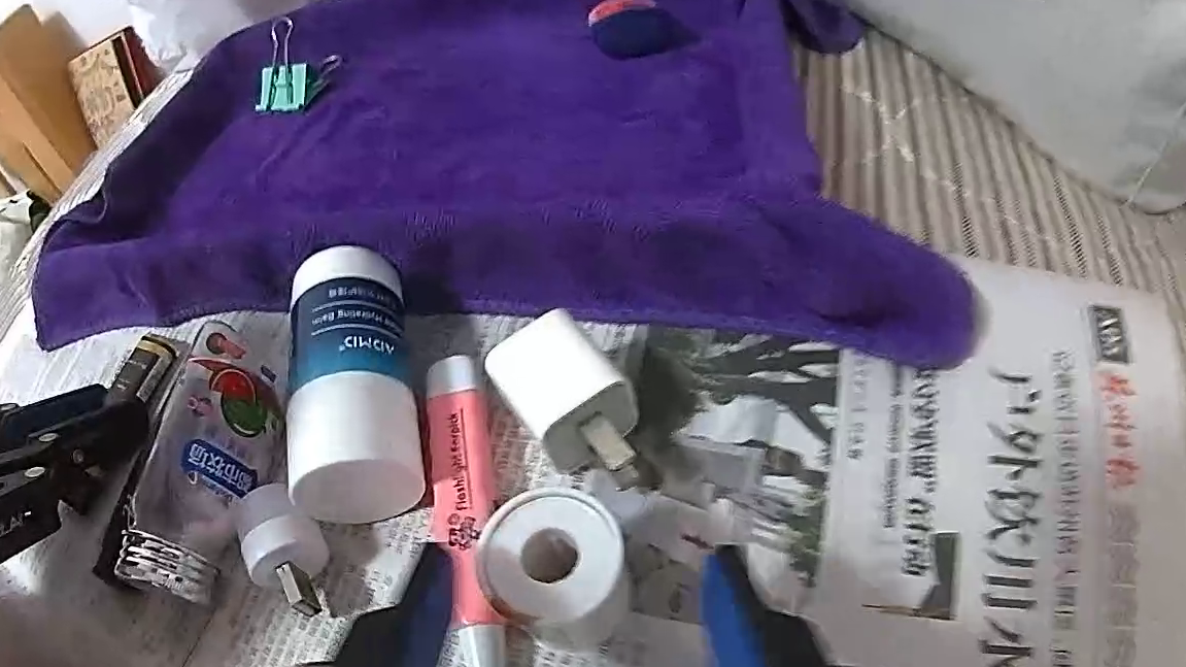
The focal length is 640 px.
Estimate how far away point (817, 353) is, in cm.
16.9
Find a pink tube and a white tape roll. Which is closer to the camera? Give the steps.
Pink tube: pixel (454, 401), depth ≈ 17.0 cm
White tape roll: pixel (552, 551), depth ≈ 12.9 cm
Comparison: 12.9 < 17.0
Closer to the camera: white tape roll
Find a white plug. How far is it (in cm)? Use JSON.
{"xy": [283, 545], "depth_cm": 14.4}
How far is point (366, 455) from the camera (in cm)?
14.2
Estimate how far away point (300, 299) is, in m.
0.17
